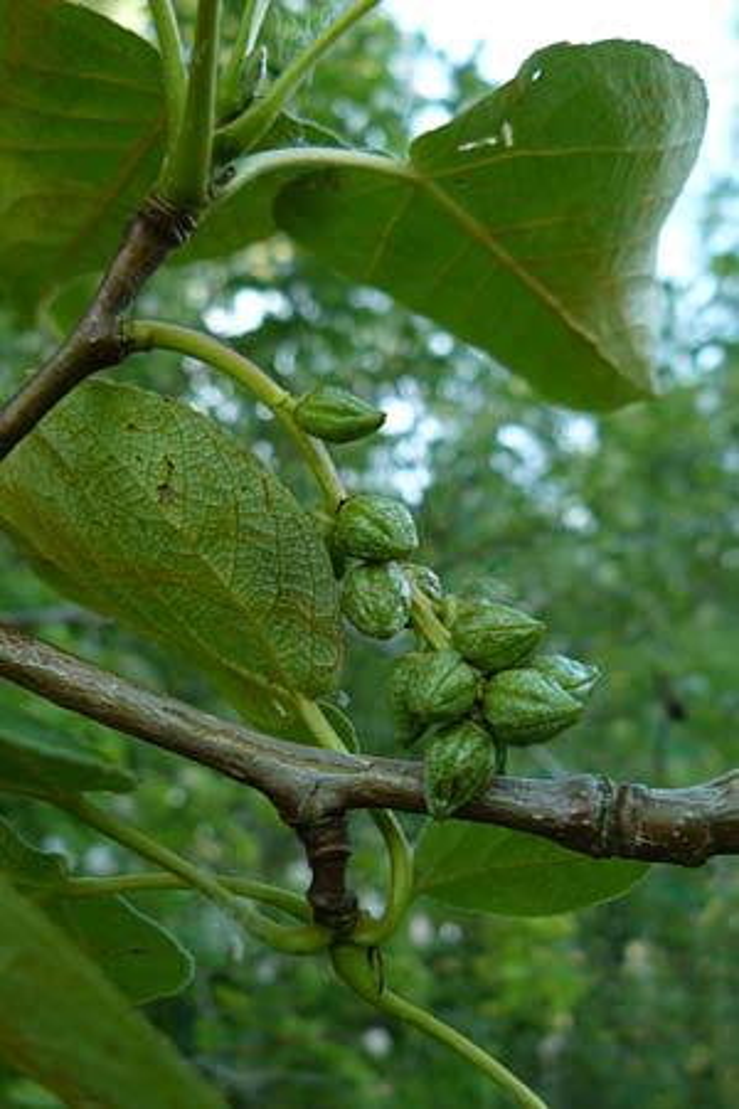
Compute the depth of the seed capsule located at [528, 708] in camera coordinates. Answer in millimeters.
235 mm
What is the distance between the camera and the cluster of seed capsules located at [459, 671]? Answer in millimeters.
236 mm
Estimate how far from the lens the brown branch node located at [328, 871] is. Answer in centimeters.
24.4 cm
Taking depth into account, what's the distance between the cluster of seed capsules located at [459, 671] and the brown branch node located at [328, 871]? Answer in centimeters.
2.4 cm
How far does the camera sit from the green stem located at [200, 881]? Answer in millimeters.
244 mm
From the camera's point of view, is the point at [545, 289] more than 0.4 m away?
no
